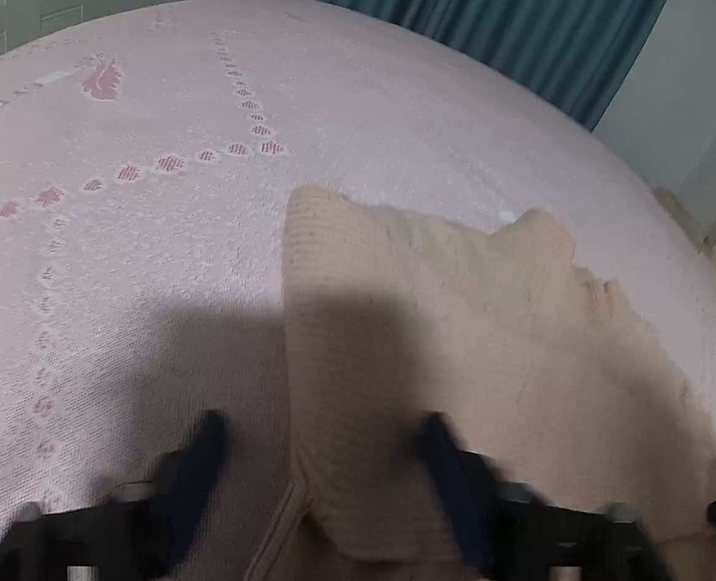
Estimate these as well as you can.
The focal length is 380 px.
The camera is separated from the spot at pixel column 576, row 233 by 35.9 cm.
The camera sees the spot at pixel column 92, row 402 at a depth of 10.4 cm.
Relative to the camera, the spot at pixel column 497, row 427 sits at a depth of 15.0 cm.
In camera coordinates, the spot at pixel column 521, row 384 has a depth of 17.0 cm.
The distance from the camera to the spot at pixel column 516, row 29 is 139.0 cm.
